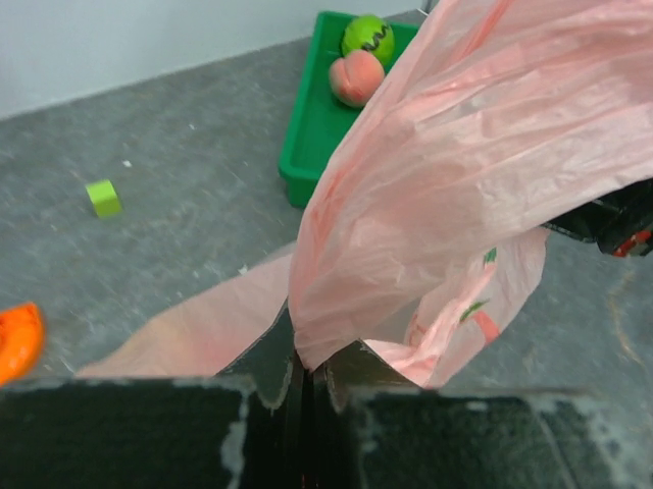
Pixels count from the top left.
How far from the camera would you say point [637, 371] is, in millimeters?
around 421 mm

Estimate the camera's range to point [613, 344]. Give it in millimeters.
around 436 mm

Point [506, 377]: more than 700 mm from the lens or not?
no

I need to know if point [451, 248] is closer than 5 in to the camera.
yes

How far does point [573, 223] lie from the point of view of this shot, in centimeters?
around 23.0 cm

